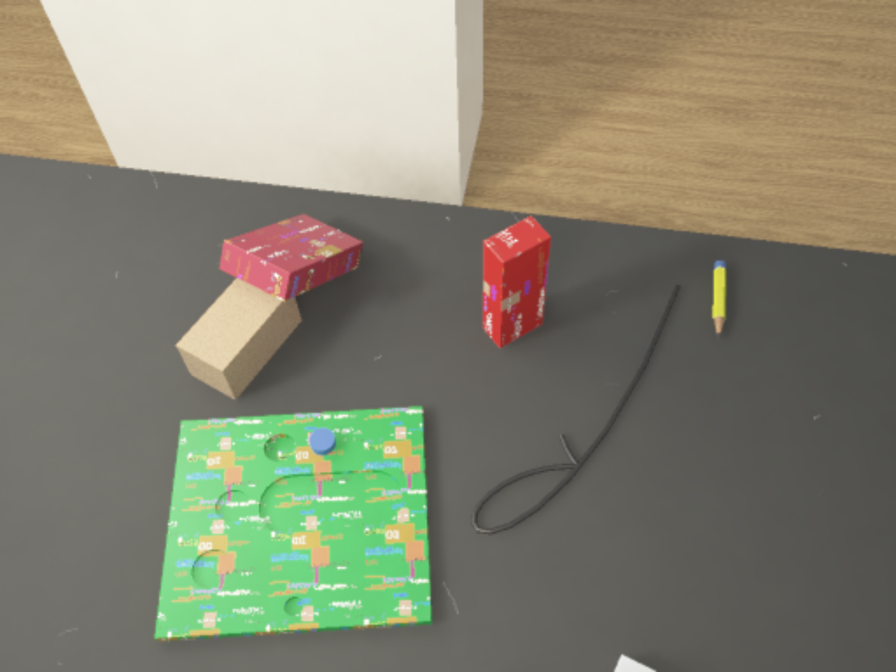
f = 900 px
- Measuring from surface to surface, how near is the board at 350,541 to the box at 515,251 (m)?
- About 0.094 meters.
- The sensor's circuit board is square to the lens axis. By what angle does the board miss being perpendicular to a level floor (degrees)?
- About 57 degrees.
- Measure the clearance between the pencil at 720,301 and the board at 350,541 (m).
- About 0.273 meters.
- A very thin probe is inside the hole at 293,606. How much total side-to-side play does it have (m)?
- About 0.015 meters.
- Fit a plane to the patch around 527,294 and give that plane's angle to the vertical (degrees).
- About 0 degrees.
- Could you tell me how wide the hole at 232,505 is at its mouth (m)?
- About 0.027 meters.
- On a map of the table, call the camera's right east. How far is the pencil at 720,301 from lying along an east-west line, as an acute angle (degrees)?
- About 80 degrees.
